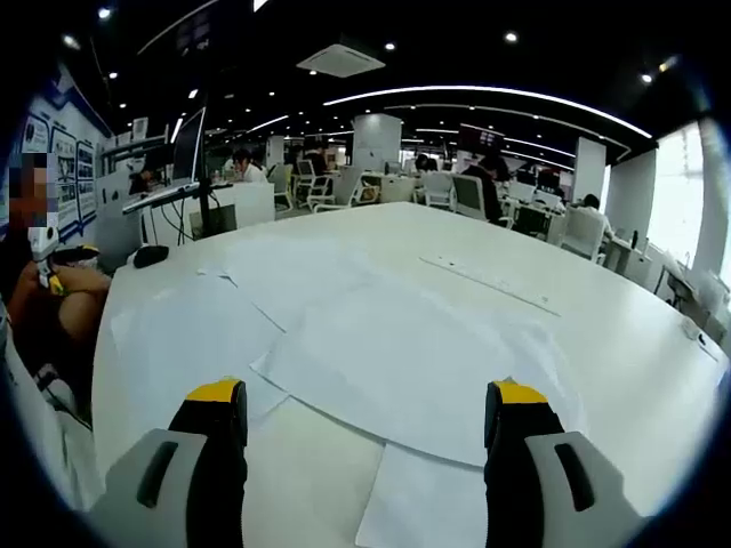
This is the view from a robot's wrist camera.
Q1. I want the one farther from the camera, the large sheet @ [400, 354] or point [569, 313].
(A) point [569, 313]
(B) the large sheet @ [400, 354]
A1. (A) point [569, 313]

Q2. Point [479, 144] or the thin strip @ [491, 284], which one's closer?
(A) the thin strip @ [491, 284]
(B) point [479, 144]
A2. (A) the thin strip @ [491, 284]

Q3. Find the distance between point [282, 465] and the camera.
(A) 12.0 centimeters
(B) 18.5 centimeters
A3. (A) 12.0 centimeters

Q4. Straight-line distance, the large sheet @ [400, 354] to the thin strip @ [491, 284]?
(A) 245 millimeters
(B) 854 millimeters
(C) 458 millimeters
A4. (A) 245 millimeters

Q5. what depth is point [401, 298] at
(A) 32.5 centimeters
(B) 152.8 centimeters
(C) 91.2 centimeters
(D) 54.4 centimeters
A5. (A) 32.5 centimeters

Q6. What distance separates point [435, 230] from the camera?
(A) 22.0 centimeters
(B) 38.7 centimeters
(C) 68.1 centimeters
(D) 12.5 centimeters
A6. (C) 68.1 centimeters

